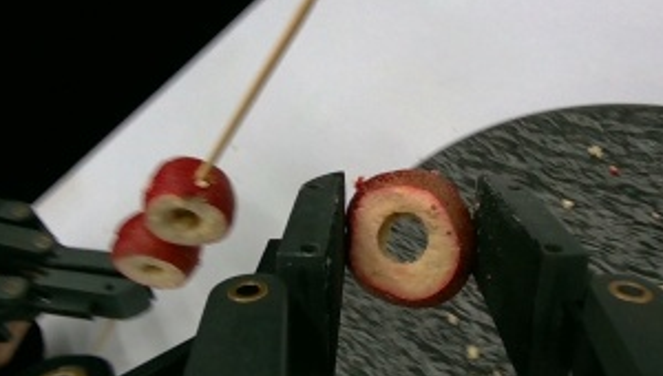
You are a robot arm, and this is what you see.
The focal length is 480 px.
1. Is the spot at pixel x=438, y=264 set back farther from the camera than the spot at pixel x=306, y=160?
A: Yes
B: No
B
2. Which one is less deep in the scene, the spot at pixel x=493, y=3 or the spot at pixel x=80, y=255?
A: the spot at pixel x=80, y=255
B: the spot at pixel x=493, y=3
A
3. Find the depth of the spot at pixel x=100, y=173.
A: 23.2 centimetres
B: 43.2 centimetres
B
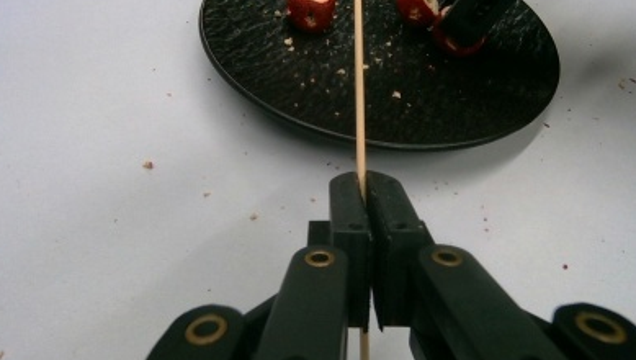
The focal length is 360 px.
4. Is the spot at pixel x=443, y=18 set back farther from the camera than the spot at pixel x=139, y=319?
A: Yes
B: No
A
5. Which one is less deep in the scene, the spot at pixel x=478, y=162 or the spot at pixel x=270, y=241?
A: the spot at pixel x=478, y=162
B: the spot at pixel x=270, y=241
B
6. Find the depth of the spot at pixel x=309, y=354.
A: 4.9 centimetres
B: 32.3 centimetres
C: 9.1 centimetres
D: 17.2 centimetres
A
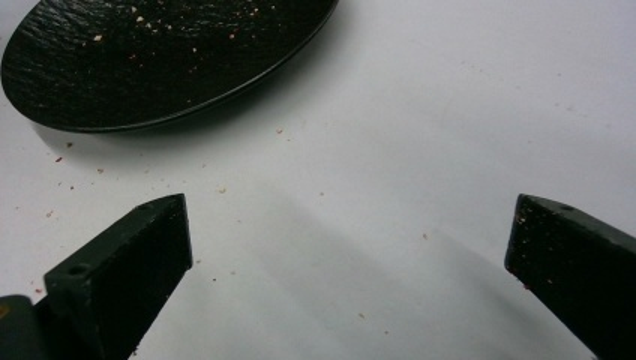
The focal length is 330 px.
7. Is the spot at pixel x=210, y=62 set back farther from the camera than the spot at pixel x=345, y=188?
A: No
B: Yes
B
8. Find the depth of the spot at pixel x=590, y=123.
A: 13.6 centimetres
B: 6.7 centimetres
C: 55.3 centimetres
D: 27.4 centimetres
A
